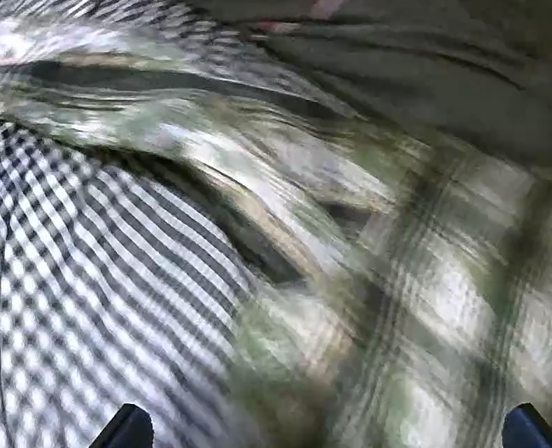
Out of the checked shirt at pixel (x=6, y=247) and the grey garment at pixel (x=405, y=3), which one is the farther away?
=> The grey garment, I'd say.
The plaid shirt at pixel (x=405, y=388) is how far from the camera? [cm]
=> Somewhere near 25.6 centimetres.
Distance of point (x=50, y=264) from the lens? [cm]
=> Point (x=50, y=264) sits about 26.1 centimetres away.
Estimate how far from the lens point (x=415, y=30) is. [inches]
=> Looks like 16.5 inches.
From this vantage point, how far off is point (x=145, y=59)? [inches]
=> Point (x=145, y=59) sits about 14.5 inches away.
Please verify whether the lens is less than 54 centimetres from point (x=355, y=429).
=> yep
